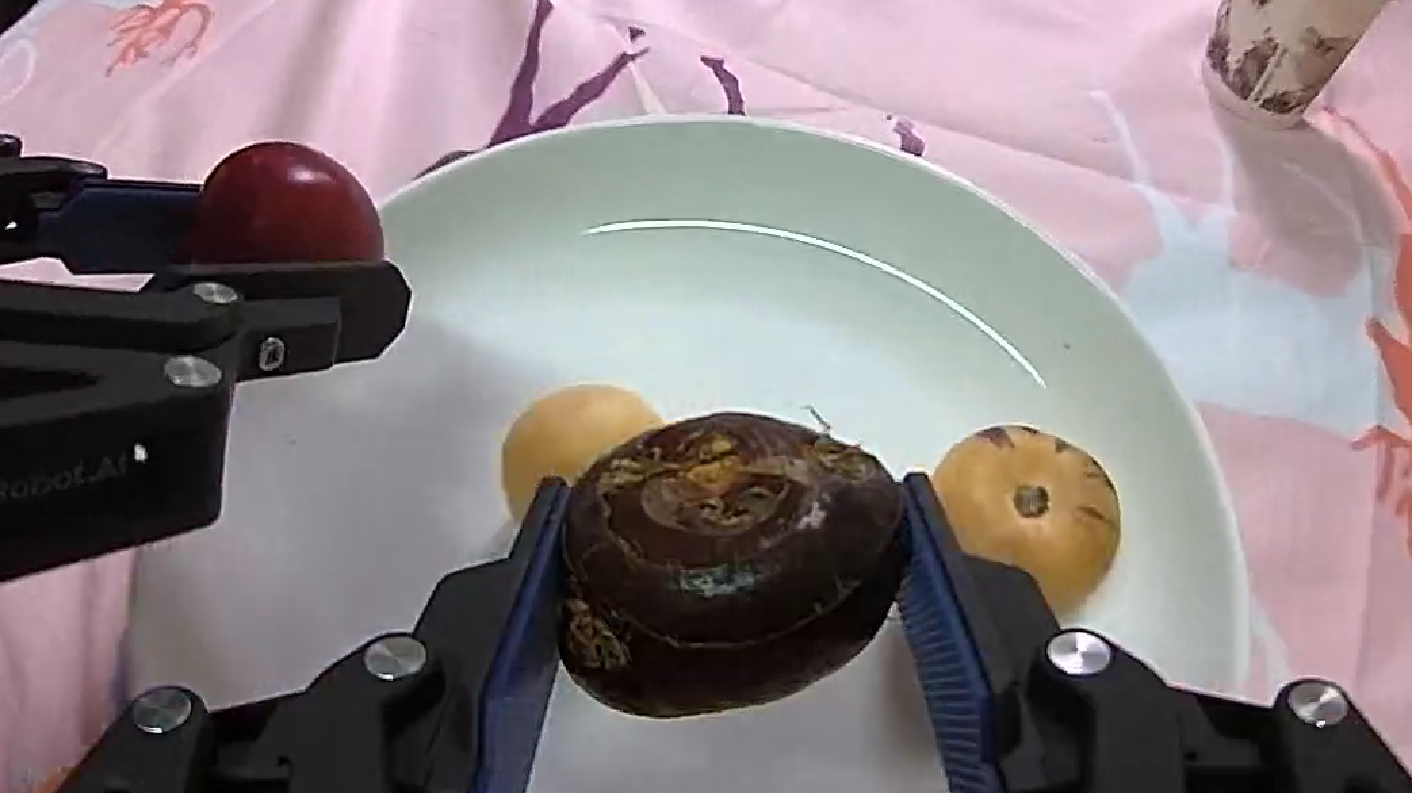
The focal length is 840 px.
A curtain drawn across the picture starting from the left side would cover which first, the dark brown fruit seen at (733, 548) or the golden fruit seen at (1025, 500)?
The dark brown fruit
To put a marker next to the golden fruit seen at (1025, 500) on the side nearest the pale yellow fruit seen at (566, 426), should it go on the right or left of the golden fruit seen at (1025, 500) in the photo?
Left
A shout from the camera bounces off each object. Which of the golden fruit seen at (1025, 500) or the dark brown fruit seen at (733, 548) sends its echo back quicker?
The dark brown fruit
